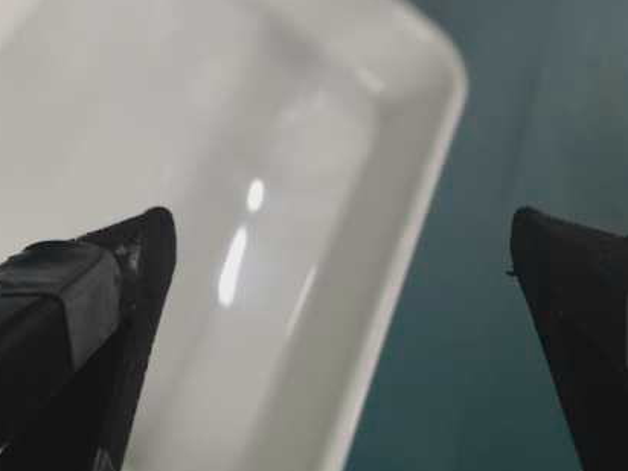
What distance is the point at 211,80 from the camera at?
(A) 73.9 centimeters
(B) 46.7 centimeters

B

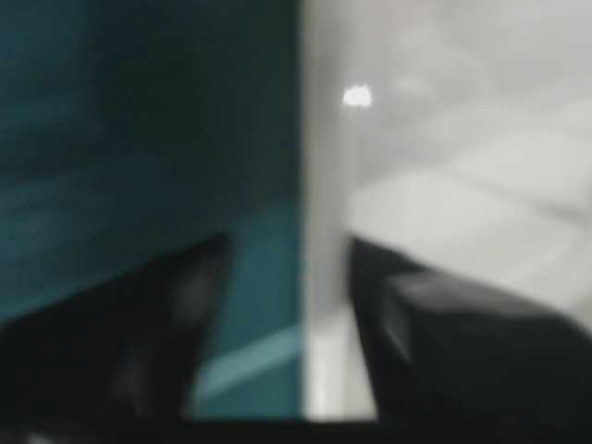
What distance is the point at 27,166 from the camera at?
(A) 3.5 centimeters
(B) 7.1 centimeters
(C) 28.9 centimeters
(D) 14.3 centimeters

D

